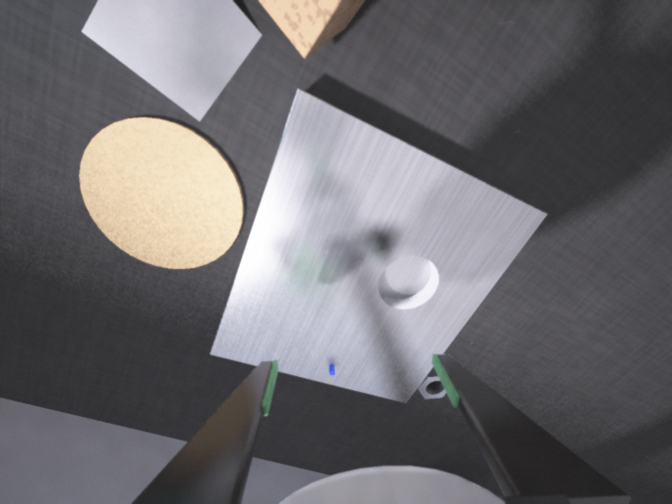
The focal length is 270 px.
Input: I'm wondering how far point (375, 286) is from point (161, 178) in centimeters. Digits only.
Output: 13.8
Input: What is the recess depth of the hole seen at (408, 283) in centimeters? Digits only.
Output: 1.2
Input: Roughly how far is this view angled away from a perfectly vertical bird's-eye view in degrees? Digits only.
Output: 24
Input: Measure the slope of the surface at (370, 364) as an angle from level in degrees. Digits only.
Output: 0
